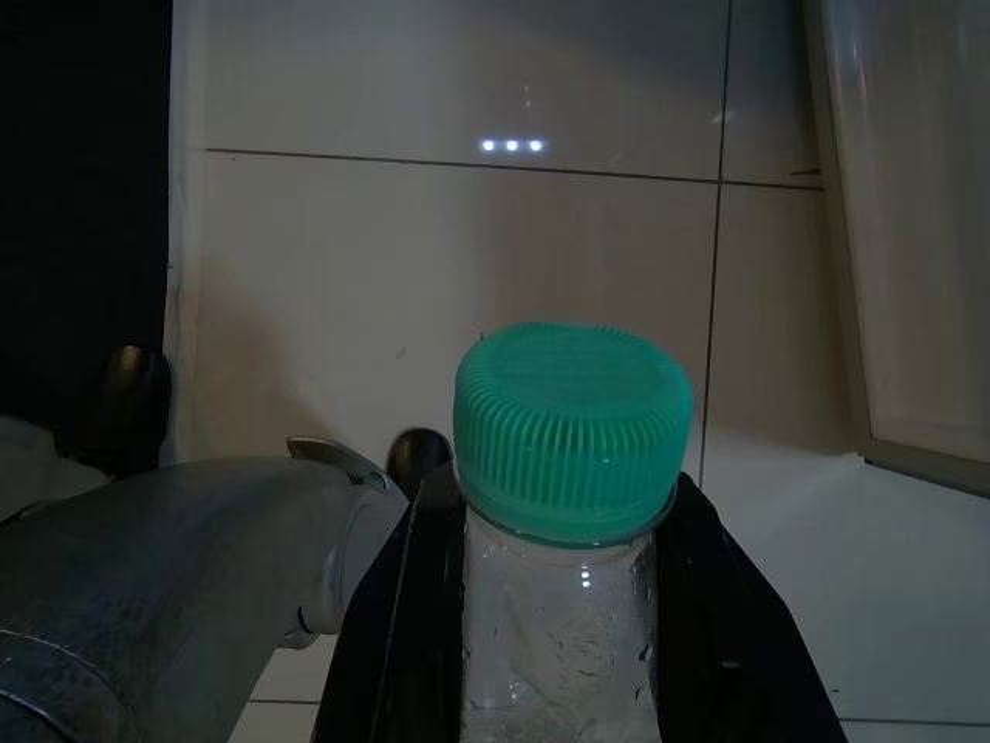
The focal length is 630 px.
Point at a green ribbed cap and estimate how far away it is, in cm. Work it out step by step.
Position in the image: (573, 414)
Edge pixels: (455, 426), (685, 442)
Apparent size = sqrt((685 - 455)^2 + (442 - 426)^2) = 231 px
True size: about 2.6 cm
Distance from the camera = focal length * true size / apparent size = 630 * 2.6 / 231 = 7.1 cm
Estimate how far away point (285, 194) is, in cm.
66.2
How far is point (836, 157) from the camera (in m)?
0.600
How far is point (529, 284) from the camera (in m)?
0.666
